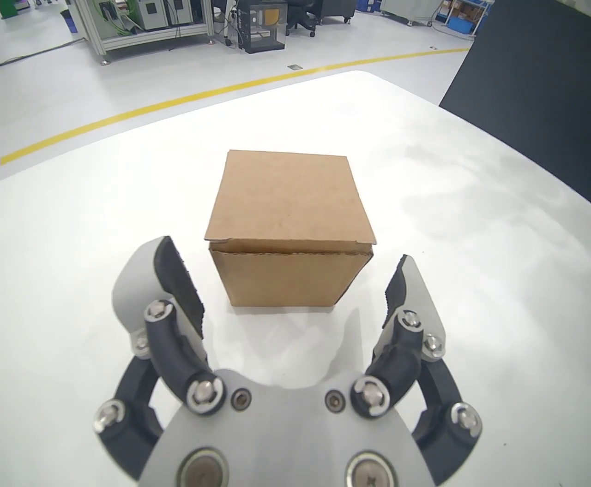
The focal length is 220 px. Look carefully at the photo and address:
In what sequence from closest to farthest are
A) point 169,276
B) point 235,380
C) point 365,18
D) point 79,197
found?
point 235,380, point 169,276, point 79,197, point 365,18

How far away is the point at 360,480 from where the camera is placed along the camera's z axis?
44 mm

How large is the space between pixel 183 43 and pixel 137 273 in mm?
3398

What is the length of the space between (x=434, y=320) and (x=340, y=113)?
0.365 metres

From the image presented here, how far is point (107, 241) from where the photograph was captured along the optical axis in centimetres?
19.7

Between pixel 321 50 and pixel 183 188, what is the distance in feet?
10.881

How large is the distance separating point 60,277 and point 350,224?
236mm

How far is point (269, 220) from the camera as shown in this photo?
11.2 cm

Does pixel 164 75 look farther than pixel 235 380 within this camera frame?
Yes

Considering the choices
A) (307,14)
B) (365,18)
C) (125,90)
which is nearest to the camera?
(125,90)

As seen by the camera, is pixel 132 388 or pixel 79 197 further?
pixel 79 197

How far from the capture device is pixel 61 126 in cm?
135.2

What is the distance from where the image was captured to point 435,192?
0.265 m

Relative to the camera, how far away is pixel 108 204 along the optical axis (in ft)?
0.721

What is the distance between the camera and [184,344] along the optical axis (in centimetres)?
7.2

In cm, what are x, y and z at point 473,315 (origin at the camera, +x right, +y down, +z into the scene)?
(15.9, 5.9, 18.2)

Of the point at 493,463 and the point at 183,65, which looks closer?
the point at 493,463

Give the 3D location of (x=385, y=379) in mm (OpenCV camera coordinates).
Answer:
(28, 39, 63)

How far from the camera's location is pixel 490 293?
195 mm

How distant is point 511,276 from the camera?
0.675 ft

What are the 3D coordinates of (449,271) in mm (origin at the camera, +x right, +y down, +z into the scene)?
(153, 24, 205)

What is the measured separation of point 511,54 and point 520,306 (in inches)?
35.87

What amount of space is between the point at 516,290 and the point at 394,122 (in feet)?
0.956
